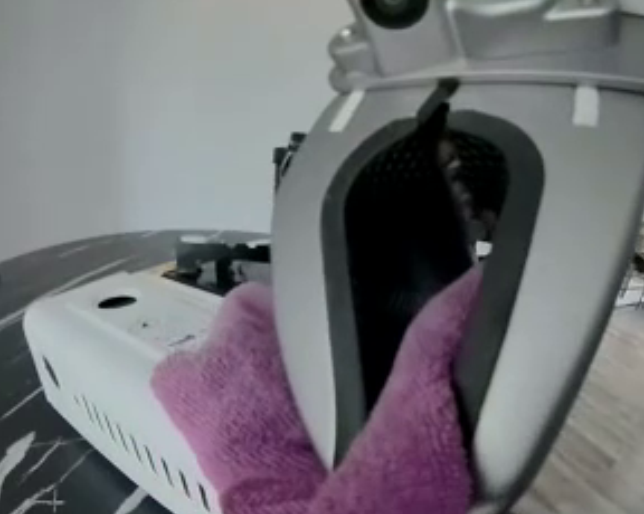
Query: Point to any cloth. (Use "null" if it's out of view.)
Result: (253, 425)
